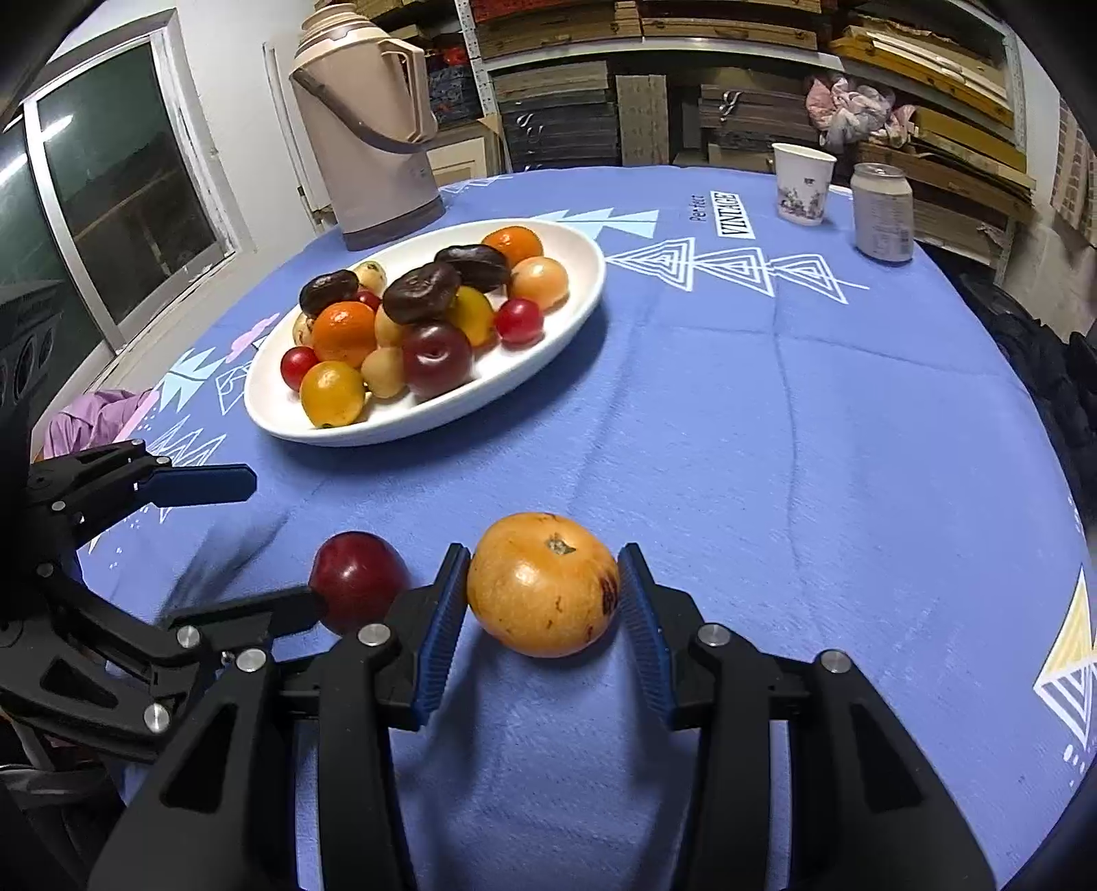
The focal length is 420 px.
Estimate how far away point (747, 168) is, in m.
0.971
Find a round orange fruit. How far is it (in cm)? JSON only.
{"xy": [541, 583], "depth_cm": 10.2}
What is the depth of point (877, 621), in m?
0.107
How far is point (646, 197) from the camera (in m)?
0.432
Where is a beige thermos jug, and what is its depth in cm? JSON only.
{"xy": [370, 130], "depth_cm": 36.2}
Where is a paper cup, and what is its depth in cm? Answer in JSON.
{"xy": [802, 182], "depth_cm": 30.4}
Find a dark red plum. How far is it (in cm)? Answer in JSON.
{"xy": [357, 580], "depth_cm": 13.1}
